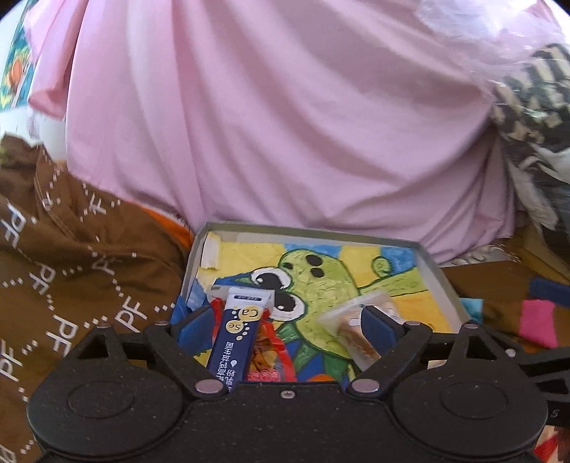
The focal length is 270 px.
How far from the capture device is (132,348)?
77 millimetres

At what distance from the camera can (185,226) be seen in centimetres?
33.4

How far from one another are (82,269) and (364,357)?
0.921 ft

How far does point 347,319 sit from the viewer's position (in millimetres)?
257

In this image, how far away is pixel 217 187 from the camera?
35.2cm

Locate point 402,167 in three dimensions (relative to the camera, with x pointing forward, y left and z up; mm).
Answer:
(369, -174, 119)

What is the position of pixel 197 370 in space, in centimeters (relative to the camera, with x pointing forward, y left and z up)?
(6.5, 2.5, -3.5)

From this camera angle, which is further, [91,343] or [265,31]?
[265,31]

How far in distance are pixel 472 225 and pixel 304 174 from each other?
1.150 feet

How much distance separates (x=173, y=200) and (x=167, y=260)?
10.5 cm

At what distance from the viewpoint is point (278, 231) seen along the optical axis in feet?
1.242

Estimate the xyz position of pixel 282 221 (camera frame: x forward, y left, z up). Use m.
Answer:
(0.382, 0.008, 0.034)

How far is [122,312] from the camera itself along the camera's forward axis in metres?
0.197

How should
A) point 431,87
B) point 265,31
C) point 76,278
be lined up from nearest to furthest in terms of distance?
1. point 76,278
2. point 265,31
3. point 431,87

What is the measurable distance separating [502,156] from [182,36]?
2.003 ft

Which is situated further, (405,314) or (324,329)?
(405,314)

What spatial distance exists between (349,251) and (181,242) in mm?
240

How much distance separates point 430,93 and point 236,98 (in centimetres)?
32.2

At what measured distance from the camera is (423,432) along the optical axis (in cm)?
3.9

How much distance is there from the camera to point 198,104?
31.0cm

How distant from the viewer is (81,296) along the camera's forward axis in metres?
0.182

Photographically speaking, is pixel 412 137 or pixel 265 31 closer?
pixel 265 31

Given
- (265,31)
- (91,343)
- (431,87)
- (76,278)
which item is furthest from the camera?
(431,87)
